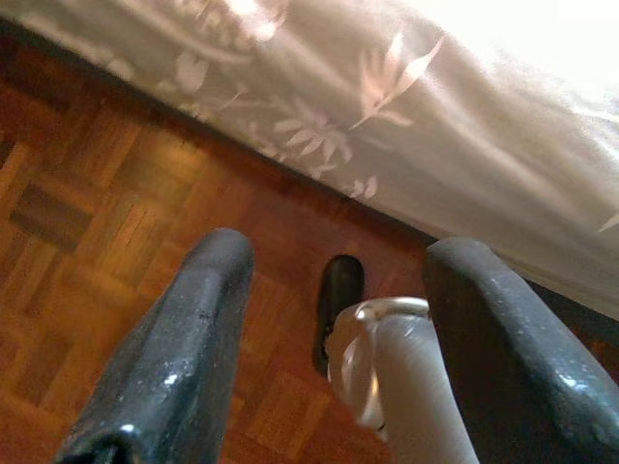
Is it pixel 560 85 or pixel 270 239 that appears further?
pixel 270 239

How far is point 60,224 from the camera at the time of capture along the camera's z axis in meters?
0.677

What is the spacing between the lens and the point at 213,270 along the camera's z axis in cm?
7.6

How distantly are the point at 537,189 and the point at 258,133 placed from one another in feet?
0.799

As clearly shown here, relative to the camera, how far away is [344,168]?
0.367 m

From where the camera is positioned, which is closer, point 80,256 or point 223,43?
point 223,43

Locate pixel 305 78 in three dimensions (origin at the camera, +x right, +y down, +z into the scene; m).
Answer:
(-0.003, -0.107, 0.273)

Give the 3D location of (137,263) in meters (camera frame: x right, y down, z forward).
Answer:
(-0.297, 0.057, 0.672)

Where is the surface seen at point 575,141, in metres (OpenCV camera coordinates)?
(0.169, -0.056, 0.241)

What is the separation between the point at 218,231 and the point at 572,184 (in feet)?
0.844

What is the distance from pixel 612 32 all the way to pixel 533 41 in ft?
0.152

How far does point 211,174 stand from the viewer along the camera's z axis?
672 mm

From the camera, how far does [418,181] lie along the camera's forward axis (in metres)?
0.328

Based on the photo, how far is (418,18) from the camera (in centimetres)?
23.4

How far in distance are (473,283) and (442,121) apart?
21.0cm

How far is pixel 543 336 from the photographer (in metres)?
0.061

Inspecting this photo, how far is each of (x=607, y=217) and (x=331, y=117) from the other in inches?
8.21

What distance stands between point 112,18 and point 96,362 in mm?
587

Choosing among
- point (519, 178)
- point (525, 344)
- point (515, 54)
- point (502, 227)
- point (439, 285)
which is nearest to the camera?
point (525, 344)

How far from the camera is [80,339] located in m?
0.675

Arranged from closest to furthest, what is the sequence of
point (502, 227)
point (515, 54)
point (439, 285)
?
point (439, 285)
point (515, 54)
point (502, 227)

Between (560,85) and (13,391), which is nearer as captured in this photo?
(560,85)

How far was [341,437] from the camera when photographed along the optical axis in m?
0.675
